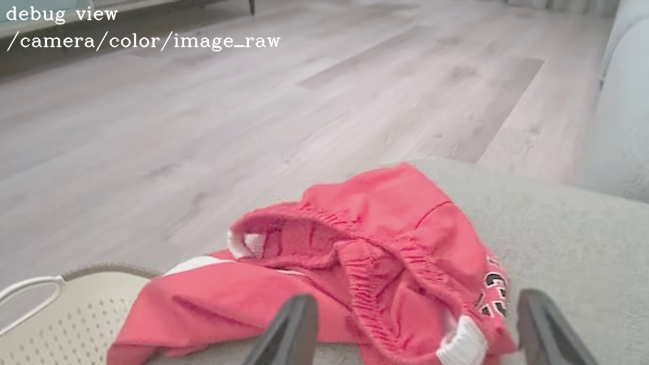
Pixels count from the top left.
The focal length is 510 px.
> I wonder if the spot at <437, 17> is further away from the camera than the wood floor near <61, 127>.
yes
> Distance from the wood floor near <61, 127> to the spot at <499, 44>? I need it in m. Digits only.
1.89
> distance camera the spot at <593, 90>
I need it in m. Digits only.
1.89
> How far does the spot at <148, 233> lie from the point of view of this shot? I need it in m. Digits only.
1.04
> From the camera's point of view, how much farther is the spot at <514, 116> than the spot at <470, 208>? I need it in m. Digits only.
1.23
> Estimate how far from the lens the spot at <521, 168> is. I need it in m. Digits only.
1.28
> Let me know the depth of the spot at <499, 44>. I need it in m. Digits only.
2.47
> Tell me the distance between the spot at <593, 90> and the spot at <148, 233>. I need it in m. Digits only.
1.68
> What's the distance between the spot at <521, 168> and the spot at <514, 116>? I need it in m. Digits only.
0.38
